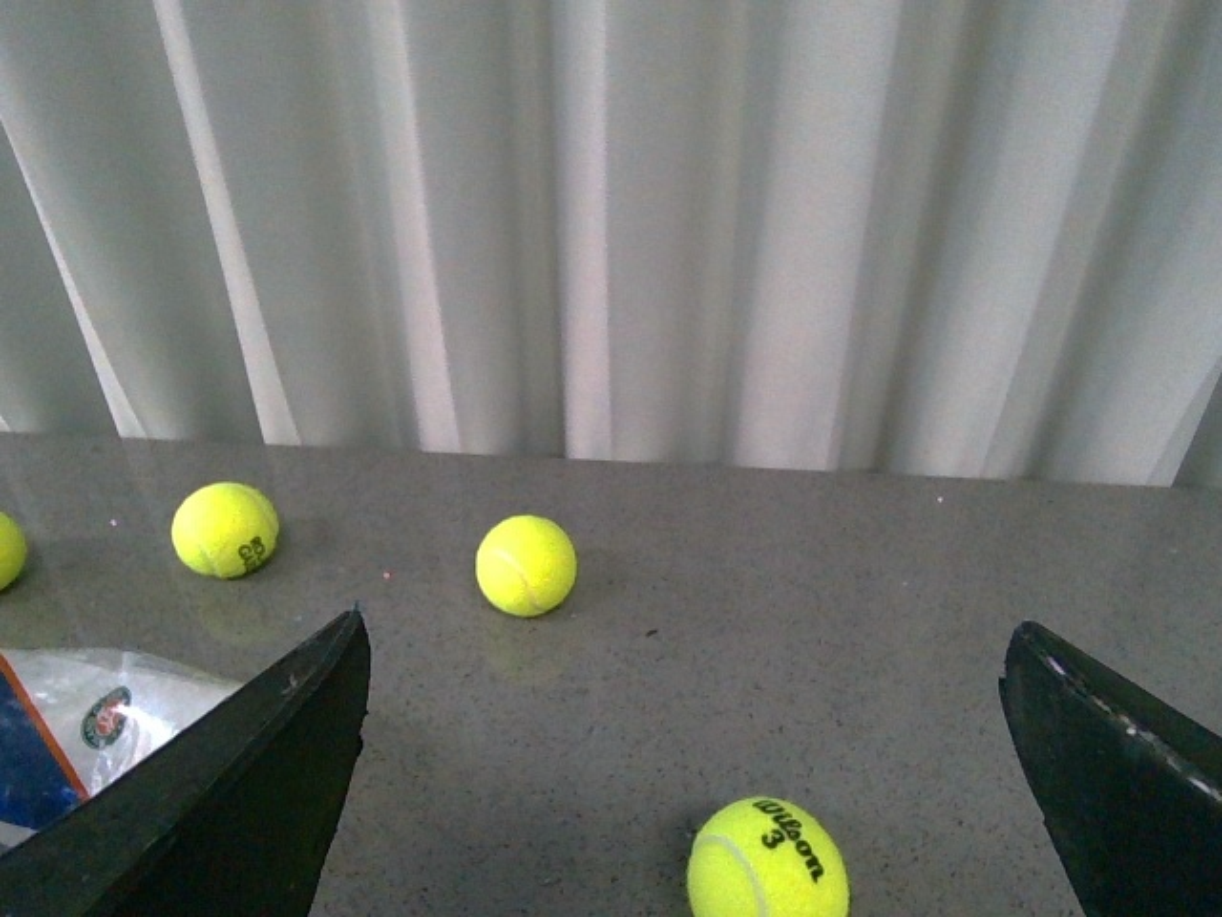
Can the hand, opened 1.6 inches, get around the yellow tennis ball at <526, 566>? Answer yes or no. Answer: no
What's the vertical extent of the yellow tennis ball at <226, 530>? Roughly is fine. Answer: It's 2 inches tall.
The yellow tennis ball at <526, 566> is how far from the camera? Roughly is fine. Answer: Somewhere near 19 inches.
